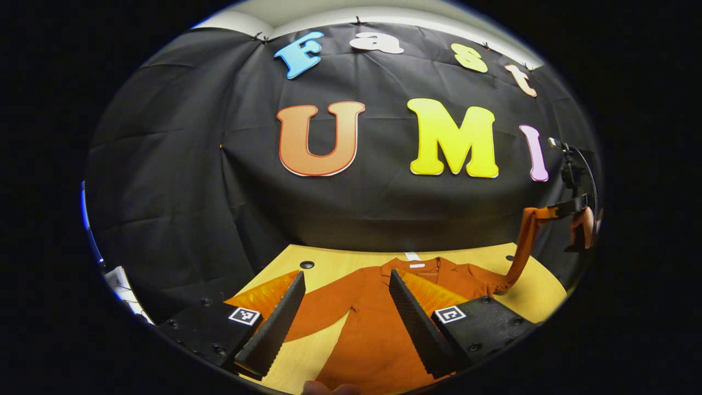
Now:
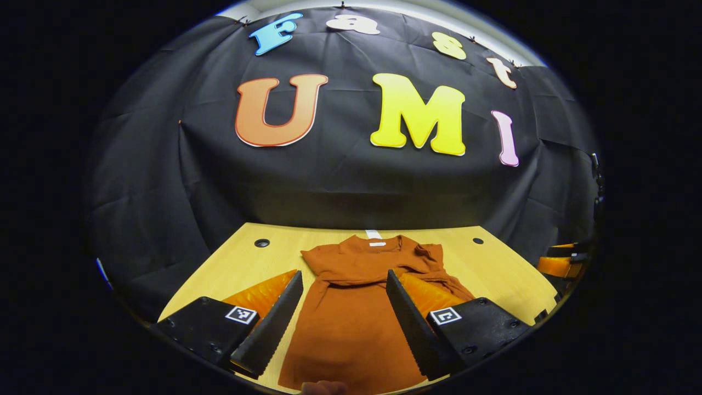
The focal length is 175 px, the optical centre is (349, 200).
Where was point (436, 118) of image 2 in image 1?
[470, 142]
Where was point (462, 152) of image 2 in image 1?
[495, 174]
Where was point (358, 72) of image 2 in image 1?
[393, 97]
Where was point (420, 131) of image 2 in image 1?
[456, 156]
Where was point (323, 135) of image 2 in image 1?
[366, 164]
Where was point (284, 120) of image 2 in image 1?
[328, 150]
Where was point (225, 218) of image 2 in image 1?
[271, 241]
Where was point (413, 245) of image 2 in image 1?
[451, 266]
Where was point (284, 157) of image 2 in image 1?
[330, 186]
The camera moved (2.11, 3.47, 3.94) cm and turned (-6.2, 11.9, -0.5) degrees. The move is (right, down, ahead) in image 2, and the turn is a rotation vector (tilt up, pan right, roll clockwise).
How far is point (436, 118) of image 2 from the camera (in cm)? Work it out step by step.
Match in image 1: (470, 142)
Lens distortion: too large to triangulate
Depth by eye ≈ 47.0 cm
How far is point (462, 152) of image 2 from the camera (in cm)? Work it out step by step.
Match in image 1: (495, 174)
Lens distortion: too large to triangulate
Depth by eye ≈ 51.3 cm
